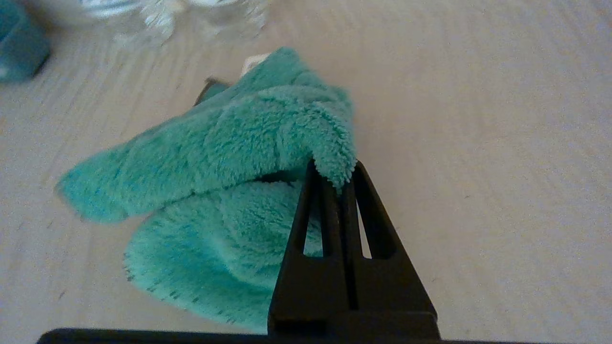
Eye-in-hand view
proximity winner the spot at pixel (271, 23) vs the tabletop seen at (478, 144): The tabletop seen at (478, 144)
real distance the tabletop seen at (478, 144) to the spot at pixel (369, 101): 3 inches
the spot at pixel (160, 106) distance from lens: 9 inches
lens-to-spot at pixel (202, 254) distance: 6 inches
point-to-point distance the spot at pixel (556, 248)–the spot at pixel (488, 92): 5 inches
the spot at pixel (556, 248) distance to camera: 6 inches
